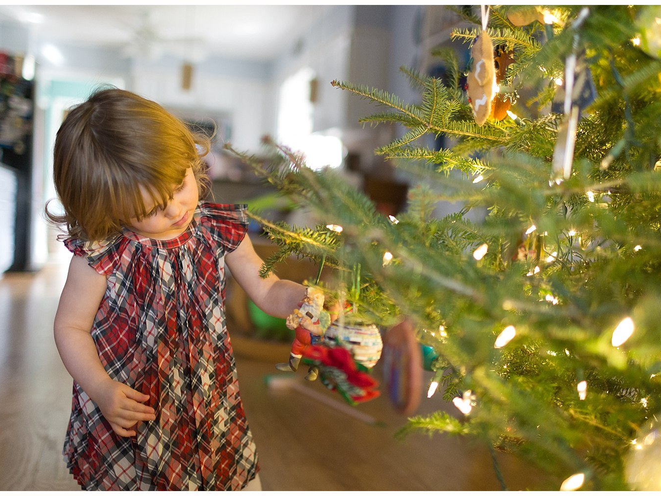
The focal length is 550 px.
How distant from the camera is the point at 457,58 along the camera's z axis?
0.81 m

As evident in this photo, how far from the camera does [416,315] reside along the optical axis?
47 centimetres

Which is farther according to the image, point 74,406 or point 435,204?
point 74,406

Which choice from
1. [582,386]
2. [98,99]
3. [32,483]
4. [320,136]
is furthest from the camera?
[320,136]

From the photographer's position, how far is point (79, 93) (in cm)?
721

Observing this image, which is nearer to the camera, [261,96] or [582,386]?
[582,386]

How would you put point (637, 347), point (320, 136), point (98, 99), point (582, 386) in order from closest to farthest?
point (637, 347) < point (582, 386) < point (98, 99) < point (320, 136)

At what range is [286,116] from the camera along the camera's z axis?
22.2ft

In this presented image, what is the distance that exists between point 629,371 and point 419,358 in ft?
1.00

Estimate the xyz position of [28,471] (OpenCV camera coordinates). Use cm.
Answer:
(-65, 48, 119)

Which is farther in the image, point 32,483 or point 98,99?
point 32,483

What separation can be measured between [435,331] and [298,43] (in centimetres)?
586

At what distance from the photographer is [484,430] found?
51cm

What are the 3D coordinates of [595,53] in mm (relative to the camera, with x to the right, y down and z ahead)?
(240, -177, 503)

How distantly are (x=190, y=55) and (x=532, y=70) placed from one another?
6833mm

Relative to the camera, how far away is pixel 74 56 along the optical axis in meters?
6.72

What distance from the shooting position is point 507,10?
647mm

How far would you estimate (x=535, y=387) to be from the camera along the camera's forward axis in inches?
21.8

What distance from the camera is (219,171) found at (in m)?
6.09

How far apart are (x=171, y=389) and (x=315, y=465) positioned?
62 cm

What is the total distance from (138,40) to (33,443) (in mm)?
5863

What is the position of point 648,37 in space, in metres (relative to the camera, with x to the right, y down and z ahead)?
(0.27, -0.18, 0.48)

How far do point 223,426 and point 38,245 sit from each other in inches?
220
